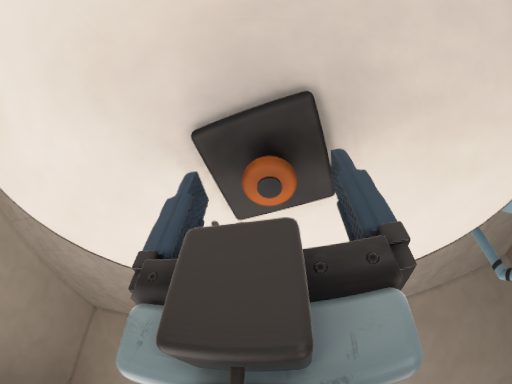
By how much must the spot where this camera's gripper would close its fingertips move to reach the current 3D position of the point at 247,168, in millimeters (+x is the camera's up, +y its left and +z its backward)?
(5, 13, 3)

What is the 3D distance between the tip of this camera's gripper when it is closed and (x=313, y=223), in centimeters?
10.3

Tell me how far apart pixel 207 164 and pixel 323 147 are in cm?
9.5

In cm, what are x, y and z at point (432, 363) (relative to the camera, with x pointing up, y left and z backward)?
(-183.8, -189.1, -130.4)

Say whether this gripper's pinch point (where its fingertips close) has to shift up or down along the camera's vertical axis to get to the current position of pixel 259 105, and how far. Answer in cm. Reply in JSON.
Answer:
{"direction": "up", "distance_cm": 5.2}

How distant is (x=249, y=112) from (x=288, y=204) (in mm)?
91

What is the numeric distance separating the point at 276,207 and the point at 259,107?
0.09 m

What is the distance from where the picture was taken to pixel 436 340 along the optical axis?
1.49m

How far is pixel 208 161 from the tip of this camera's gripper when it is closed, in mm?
51

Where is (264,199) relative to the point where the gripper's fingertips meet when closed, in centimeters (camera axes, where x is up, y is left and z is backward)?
(-1.7, 0.0, -0.8)

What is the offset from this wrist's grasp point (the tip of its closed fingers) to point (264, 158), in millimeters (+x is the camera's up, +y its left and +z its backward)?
(12, 1, 6)

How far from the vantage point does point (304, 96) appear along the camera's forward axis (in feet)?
0.47

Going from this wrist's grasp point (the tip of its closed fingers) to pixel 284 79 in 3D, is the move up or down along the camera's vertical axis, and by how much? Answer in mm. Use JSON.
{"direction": "up", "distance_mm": 70}

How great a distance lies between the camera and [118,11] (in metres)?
0.11

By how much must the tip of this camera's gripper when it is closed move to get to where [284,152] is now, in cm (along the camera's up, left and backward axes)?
(2.0, -1.5, -1.2)

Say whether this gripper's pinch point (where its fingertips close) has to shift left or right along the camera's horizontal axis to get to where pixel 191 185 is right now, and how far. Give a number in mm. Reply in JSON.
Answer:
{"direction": "left", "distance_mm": 50}

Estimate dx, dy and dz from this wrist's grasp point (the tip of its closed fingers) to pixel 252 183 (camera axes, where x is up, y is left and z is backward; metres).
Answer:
(-0.005, 0.009, 0.001)

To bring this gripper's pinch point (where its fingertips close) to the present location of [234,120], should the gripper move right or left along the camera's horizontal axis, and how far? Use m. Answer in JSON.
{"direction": "left", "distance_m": 0.022}

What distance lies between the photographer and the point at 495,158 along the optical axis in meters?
0.17

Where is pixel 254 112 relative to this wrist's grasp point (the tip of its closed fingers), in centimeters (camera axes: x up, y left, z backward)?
(4.6, 0.8, 0.6)
